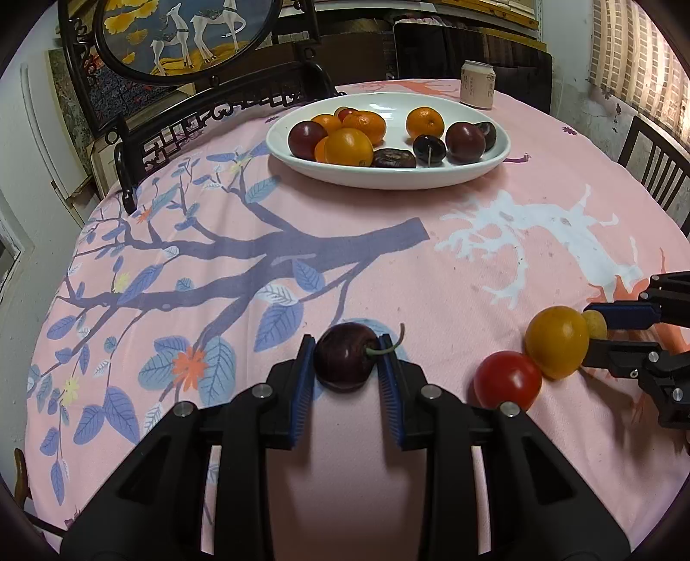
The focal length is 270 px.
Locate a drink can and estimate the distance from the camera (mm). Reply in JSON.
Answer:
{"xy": [478, 84], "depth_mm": 332}

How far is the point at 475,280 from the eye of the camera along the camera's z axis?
0.483ft

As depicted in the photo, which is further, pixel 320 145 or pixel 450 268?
pixel 320 145

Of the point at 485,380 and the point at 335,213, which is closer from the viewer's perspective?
the point at 485,380

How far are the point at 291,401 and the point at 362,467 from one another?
5.1cm

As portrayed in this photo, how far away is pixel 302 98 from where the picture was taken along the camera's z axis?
408 mm

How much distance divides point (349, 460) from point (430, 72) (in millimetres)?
2647

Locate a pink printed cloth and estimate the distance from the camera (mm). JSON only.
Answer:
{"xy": [474, 268], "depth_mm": 153}

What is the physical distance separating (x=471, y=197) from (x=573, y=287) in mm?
110

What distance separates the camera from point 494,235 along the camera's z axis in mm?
168

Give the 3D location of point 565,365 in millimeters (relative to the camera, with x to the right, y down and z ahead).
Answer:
(107, 45, 90)

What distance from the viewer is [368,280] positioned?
0.508 feet

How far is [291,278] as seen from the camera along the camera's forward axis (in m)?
0.16

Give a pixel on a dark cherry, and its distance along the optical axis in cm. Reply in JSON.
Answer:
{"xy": [345, 362], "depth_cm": 10.6}

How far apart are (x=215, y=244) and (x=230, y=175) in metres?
0.11

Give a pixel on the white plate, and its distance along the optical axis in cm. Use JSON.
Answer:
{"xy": [492, 166], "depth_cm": 17.3}

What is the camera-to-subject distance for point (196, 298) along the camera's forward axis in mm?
158

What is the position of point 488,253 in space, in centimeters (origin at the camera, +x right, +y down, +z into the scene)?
(9.6, -1.4, 15.9)

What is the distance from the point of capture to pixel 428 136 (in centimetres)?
20.5

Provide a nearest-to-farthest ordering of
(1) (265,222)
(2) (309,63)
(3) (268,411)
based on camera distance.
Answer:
(3) (268,411), (1) (265,222), (2) (309,63)

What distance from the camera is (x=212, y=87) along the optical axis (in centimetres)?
29.6
